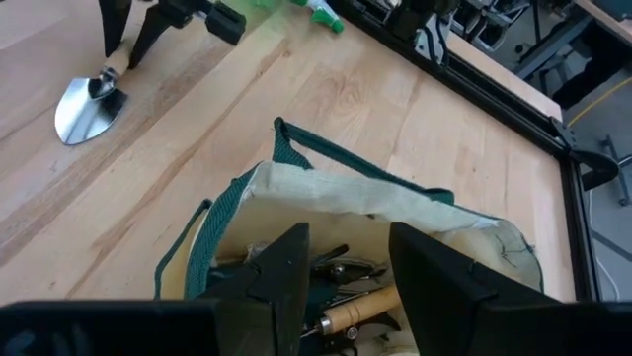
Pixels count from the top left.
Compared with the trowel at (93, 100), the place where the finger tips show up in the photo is lower.
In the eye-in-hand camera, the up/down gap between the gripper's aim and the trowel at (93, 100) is 0.9 inches up.
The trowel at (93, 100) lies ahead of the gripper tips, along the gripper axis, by 8.0 inches.
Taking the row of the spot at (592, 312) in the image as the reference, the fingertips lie above it.
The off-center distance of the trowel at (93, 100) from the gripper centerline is 8.5 inches to the left.
